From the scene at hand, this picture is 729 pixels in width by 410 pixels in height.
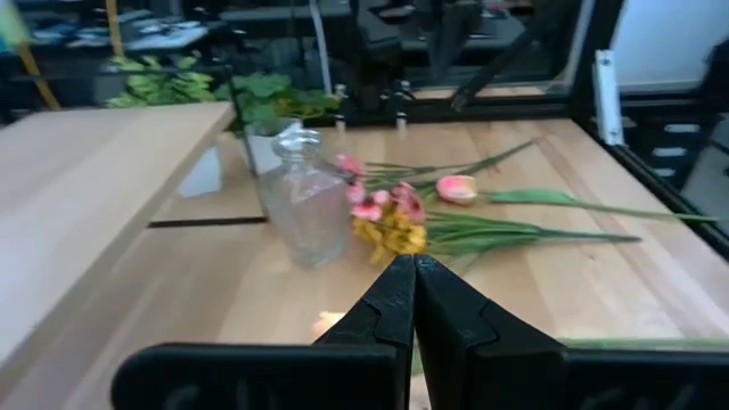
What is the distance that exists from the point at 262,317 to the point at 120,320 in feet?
0.437

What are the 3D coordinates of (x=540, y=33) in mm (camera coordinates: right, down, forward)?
(279, -284, 591)

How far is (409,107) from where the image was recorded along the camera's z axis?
0.674m

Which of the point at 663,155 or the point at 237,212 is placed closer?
the point at 237,212

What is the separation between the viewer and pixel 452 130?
64.2 centimetres

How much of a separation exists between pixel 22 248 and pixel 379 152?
463mm

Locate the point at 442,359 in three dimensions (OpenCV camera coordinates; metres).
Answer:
(0.015, 0.030, 0.074)

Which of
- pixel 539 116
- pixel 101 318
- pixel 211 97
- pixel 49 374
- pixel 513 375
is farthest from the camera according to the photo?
pixel 539 116

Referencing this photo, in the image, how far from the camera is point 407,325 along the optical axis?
6.6cm

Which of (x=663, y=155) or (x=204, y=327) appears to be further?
(x=663, y=155)

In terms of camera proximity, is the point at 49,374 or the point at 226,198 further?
the point at 226,198

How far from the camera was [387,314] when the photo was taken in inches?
2.71

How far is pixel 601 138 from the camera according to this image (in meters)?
0.584

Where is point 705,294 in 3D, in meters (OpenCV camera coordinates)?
(0.301, 0.076, 0.325)

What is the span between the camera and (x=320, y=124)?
683 mm

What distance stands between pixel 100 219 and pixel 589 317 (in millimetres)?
366

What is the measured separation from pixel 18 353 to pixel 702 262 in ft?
1.673

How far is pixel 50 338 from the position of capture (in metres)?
0.151

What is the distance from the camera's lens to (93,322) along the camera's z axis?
0.336 metres

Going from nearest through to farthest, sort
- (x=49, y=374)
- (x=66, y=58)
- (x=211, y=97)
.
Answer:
(x=49, y=374) < (x=211, y=97) < (x=66, y=58)

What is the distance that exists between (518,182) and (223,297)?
0.387m

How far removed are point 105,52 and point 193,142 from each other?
2028 mm

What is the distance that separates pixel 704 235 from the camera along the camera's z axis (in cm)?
39.0
